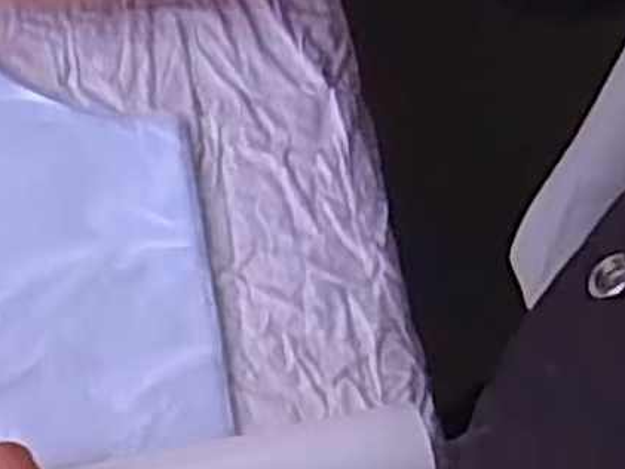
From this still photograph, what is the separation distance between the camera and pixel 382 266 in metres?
0.443

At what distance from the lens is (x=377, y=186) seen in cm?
46.6

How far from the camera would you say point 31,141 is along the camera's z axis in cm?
45.2

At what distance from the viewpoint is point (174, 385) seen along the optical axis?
1.314 ft

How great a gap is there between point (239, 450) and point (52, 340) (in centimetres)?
9.8

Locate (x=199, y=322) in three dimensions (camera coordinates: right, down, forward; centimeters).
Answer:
(-4.7, 3.7, 41.6)

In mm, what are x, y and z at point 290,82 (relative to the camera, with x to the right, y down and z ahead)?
(-12, -69, 481)

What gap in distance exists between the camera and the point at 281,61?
487 millimetres

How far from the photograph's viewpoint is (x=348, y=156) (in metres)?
0.469

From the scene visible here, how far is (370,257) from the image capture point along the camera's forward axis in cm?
44.3

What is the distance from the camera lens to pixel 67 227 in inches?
17.06

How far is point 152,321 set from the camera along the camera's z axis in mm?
415

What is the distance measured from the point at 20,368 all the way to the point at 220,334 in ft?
0.273

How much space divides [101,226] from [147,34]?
0.105m

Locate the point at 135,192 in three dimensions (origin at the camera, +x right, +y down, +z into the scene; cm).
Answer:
(-7.8, -1.8, 44.3)
